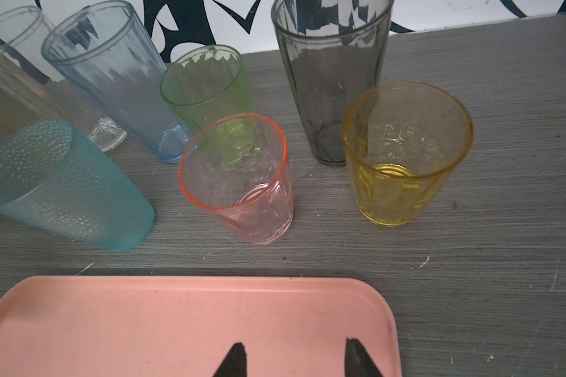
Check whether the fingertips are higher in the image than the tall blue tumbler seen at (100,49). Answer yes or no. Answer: No.
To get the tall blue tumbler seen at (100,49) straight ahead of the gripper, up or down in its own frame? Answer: up
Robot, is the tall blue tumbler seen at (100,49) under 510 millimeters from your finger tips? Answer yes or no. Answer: Yes.
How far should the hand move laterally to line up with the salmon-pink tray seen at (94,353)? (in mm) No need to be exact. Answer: left 178
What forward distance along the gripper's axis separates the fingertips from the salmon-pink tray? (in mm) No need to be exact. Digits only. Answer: 89
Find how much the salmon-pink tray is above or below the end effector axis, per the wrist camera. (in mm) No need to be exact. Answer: down 129
